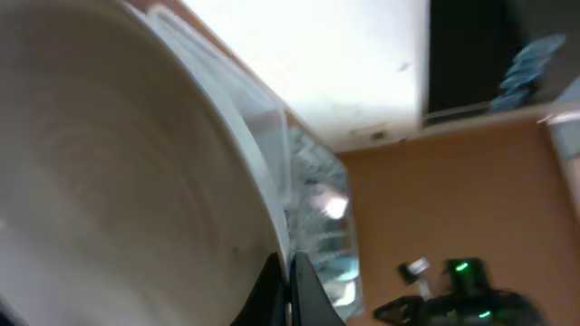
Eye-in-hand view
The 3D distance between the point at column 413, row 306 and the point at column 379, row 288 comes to 421mm.
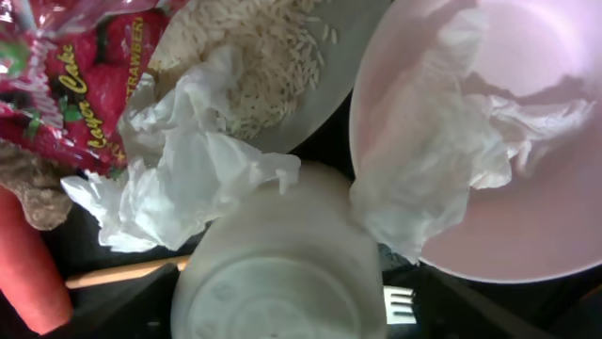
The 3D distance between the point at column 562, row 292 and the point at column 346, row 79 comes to 166mm.
